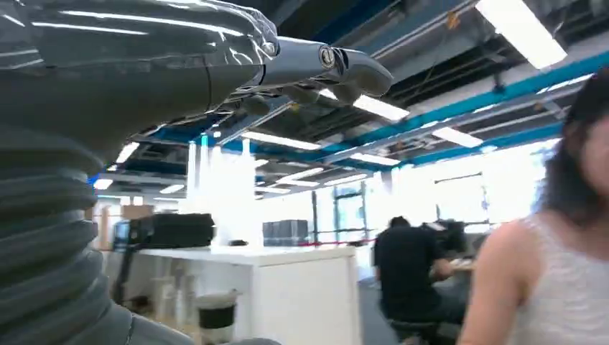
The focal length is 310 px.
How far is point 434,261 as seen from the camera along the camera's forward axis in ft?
6.003

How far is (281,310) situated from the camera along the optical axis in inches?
17.76

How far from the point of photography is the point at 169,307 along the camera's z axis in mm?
1043

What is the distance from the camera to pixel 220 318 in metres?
0.646

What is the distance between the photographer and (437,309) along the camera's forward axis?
69.36 inches
